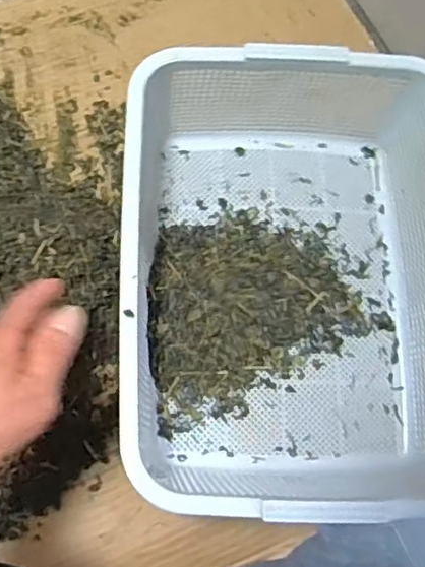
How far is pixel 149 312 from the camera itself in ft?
1.710

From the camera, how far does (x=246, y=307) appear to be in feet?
1.726

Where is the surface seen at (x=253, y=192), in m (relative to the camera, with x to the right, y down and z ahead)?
(0.036, -0.083, 0.582)

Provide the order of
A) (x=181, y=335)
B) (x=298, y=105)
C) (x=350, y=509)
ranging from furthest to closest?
(x=298, y=105), (x=181, y=335), (x=350, y=509)

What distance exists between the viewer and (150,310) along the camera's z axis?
1.713 ft

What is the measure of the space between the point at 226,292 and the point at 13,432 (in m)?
0.227

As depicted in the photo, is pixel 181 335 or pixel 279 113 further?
pixel 279 113

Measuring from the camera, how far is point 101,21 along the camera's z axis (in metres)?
0.689

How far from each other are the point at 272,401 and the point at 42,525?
0.222 m

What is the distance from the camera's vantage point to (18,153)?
61.1 centimetres

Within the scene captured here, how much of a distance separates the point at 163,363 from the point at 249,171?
0.647 feet

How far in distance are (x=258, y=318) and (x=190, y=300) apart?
5.9 centimetres

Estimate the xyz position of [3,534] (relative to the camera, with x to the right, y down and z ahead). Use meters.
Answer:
(-0.176, 0.212, 0.516)

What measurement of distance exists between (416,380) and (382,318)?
5.9cm

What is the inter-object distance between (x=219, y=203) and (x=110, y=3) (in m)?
0.296

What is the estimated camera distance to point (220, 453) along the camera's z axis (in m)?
0.519

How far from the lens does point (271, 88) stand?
1.792ft

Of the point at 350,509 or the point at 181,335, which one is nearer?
the point at 350,509

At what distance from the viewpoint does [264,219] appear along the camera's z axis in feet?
1.881

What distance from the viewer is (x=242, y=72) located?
52.8 cm

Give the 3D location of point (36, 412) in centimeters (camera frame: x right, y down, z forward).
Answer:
(-10.2, 7.4, 35.7)

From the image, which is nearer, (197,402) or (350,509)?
(350,509)

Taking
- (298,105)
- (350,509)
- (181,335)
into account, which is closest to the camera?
(350,509)
